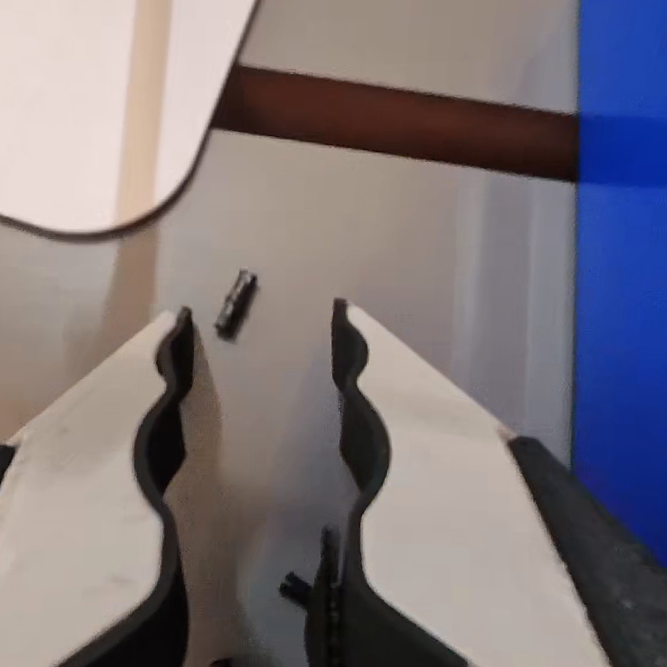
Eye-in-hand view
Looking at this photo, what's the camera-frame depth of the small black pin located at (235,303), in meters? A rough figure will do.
0.15 m.

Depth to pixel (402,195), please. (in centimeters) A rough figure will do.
17 cm.

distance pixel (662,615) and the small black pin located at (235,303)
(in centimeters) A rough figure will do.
11 cm.

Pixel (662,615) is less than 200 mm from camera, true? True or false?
True.

